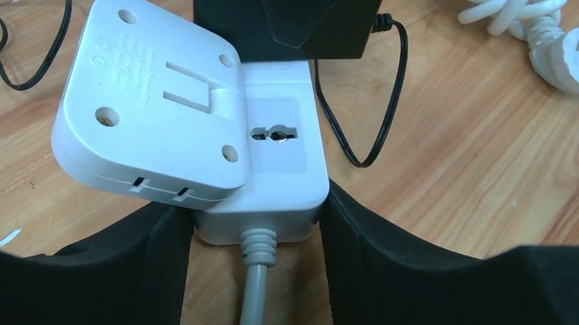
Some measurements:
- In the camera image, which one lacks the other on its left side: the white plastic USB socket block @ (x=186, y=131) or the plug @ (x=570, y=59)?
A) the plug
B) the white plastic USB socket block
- B
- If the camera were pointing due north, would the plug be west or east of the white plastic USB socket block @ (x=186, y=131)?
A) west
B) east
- B
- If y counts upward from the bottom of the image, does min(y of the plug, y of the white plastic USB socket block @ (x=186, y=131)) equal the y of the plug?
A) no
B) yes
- A
